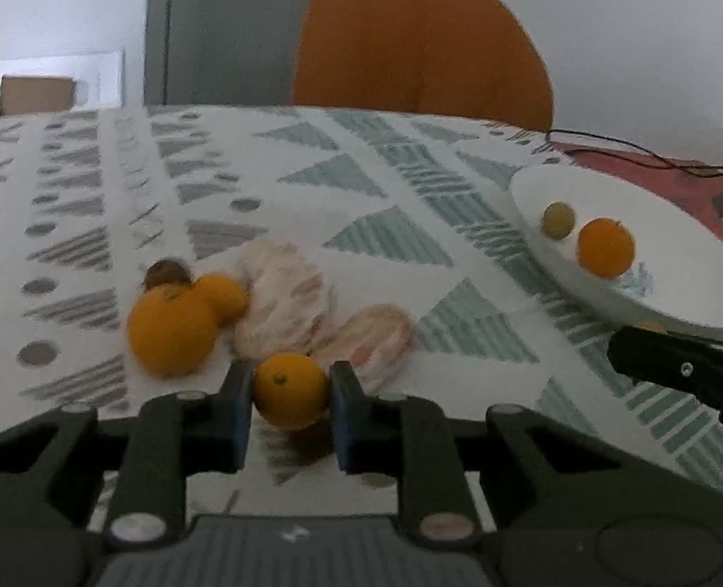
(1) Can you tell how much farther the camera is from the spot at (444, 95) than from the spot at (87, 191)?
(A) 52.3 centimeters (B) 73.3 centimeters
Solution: (A) 52.3 centimeters
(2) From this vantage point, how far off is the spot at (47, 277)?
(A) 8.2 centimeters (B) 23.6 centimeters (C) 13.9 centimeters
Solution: (B) 23.6 centimeters
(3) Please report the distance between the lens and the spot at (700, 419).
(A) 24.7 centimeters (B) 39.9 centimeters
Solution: (A) 24.7 centimeters
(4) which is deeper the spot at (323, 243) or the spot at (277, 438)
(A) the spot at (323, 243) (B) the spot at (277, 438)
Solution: (A) the spot at (323, 243)
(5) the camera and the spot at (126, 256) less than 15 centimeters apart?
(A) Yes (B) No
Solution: (B) No
